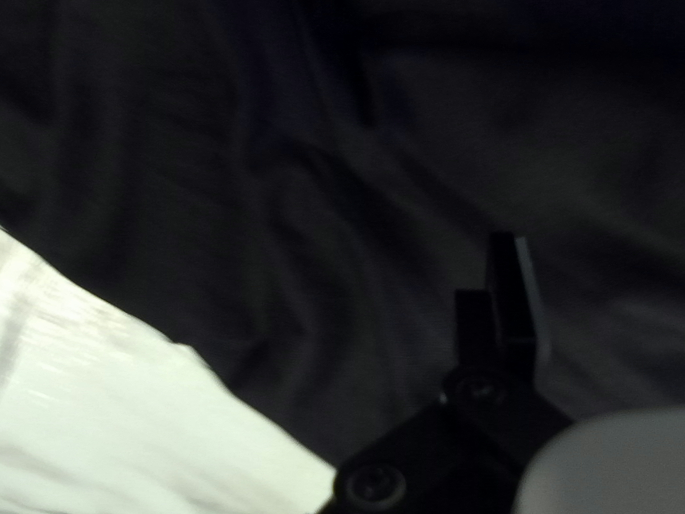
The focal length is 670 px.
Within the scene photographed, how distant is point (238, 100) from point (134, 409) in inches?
5.10

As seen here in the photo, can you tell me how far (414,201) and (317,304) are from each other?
0.05m

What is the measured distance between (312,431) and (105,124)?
0.12m

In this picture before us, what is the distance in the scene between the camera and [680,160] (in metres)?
0.19

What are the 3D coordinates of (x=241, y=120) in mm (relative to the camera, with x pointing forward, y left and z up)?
(215, 31, 43)

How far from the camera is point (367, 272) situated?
21.4 centimetres

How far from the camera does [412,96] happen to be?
0.20m

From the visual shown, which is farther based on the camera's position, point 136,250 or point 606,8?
point 136,250

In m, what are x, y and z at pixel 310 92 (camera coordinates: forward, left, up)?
(0.207, 0.009, 0.050)

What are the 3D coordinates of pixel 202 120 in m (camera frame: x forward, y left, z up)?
(0.219, 0.043, 0.043)

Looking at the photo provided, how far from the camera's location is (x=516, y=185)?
0.633ft

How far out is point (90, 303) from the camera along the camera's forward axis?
0.26m

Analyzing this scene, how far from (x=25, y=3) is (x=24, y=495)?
19.2 centimetres

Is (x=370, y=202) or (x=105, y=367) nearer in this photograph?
(x=370, y=202)

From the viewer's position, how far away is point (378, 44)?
20.0cm

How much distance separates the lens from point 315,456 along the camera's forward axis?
0.25 m

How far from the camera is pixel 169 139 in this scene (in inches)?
8.79

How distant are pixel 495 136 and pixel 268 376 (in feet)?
0.37

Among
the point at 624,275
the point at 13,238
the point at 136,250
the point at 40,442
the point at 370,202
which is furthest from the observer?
the point at 40,442

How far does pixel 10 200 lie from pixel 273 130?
98 mm

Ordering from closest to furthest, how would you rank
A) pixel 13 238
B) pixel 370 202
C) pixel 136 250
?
pixel 370 202 < pixel 136 250 < pixel 13 238

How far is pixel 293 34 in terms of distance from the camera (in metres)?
0.20

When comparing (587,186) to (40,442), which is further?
(40,442)
